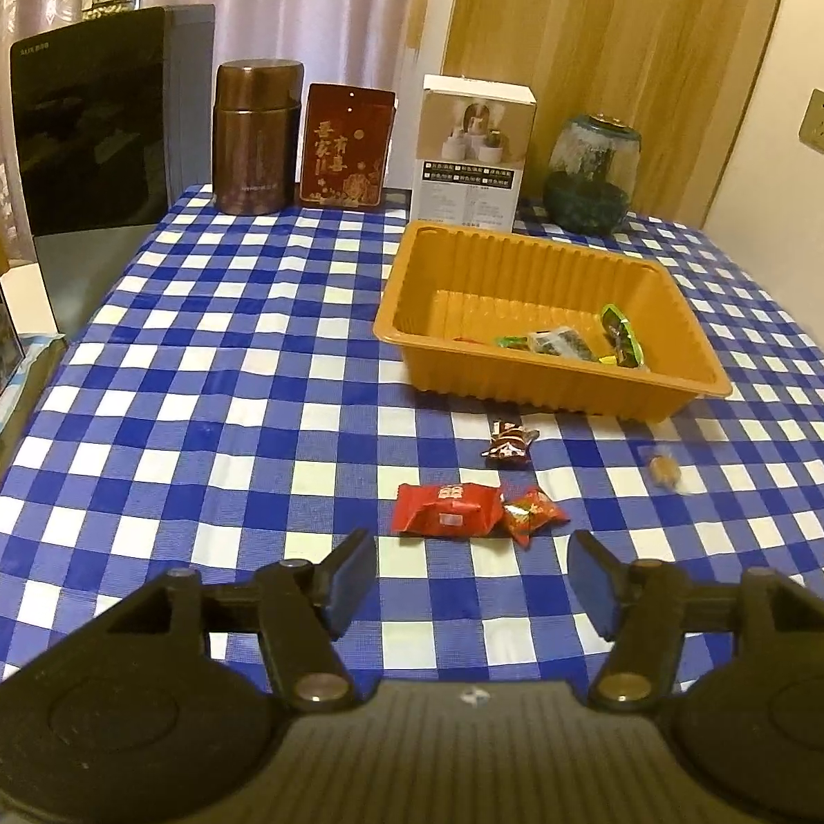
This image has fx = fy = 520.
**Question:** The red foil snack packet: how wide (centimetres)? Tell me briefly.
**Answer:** The red foil snack packet: about 3.1cm.

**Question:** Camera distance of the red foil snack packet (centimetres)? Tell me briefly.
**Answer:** Close to 29.1cm.

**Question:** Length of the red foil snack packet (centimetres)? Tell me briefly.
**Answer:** Approximately 6.5cm.

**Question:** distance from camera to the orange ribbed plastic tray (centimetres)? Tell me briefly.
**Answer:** The camera is 50.1cm from the orange ribbed plastic tray.

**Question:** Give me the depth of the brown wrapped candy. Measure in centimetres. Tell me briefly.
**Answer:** Depth: 36.3cm.

